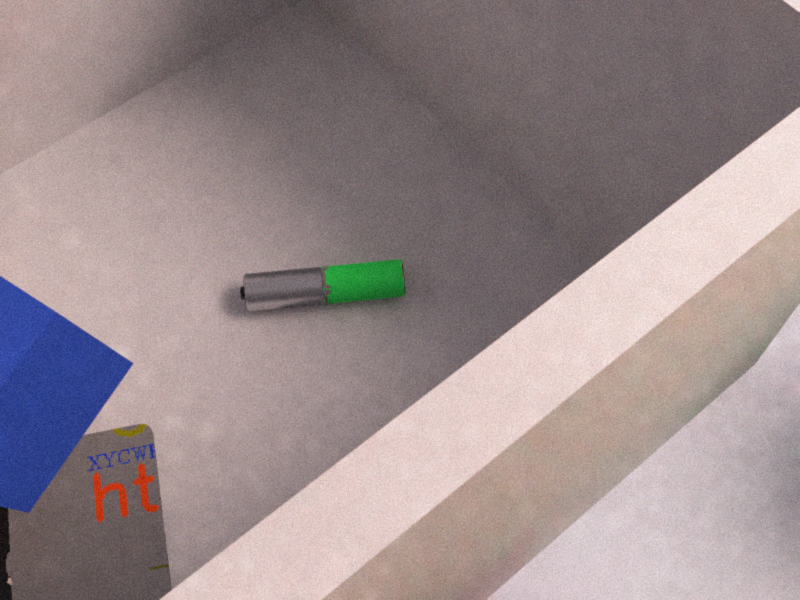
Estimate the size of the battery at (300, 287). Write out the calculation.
Physical size: about 4.5 cm
Edge pixels: (240, 293), (404, 277)
Size in the image = sqrt((404 - 240)^2 + (293 - 277)^2) = 165 px
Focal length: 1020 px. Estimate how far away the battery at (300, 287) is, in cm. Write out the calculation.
Depth = focal length * physical size / size in the image = 1020 * 4.5 / 165 = 27.8 cm
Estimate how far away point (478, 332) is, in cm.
28.3
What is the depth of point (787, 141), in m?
0.170
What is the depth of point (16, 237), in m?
0.297
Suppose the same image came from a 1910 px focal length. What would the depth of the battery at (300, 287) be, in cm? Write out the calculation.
Depth = focal length * physical size / size in the image = 1910 * 4.5 / 165 = 52.1 cm
